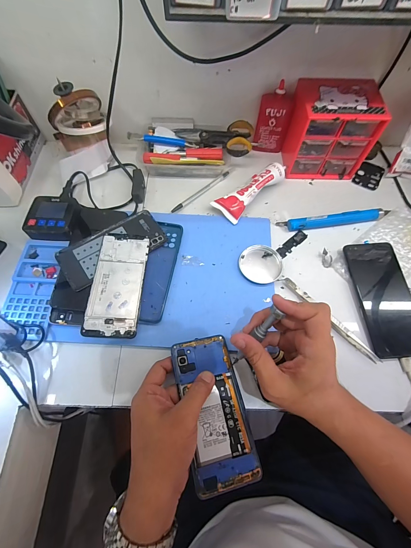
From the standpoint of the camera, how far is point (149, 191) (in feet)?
1.55

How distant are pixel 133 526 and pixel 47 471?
0.761 feet

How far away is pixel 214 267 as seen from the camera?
39.7 cm

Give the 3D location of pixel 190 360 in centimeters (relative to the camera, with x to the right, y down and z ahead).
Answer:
(-1.9, 10.9, 32.5)

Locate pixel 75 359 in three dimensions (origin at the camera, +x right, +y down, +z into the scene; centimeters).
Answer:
(-17.2, 11.4, 34.4)

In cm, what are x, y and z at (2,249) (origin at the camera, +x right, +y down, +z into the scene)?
(-32.7, -4.0, 41.7)

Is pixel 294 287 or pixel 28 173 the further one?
pixel 28 173

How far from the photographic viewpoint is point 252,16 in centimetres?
25.2

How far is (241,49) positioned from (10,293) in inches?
19.35

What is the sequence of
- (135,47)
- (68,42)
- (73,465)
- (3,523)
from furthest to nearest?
1. (73,465)
2. (68,42)
3. (135,47)
4. (3,523)

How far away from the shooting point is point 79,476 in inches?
35.84

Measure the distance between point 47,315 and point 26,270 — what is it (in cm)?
8.5

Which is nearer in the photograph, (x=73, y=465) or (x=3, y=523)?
(x=3, y=523)

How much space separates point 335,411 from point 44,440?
388 mm

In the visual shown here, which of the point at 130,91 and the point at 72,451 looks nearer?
the point at 130,91

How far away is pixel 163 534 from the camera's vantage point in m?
0.24

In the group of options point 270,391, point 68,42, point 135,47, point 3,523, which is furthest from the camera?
point 68,42

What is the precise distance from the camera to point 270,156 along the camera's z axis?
51.8 centimetres

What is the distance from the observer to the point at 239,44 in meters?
0.38

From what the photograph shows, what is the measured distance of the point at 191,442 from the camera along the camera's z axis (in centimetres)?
25.4

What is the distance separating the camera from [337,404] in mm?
266

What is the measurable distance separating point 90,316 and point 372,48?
0.58 m

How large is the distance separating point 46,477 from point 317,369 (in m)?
0.42
